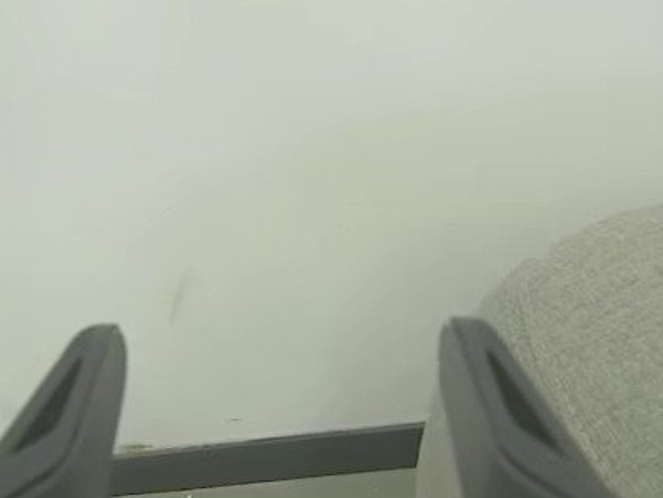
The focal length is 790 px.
In the real scene, the spot at (201,376) and the spot at (372,113) are separated by 0.247 m, point to point.
The spot at (164,257) appears at a camera distance of 0.587 m.
From where the picture was taken, the spot at (82,112) is about 0.534 m away.
Along the camera's viewing axis, the spot at (372,113) is 0.550 m out.
The scene depth at the spot at (74,187) is 0.558 m.
Comparing the spot at (201,376) with the spot at (234,36), the object at greater depth is the spot at (201,376).
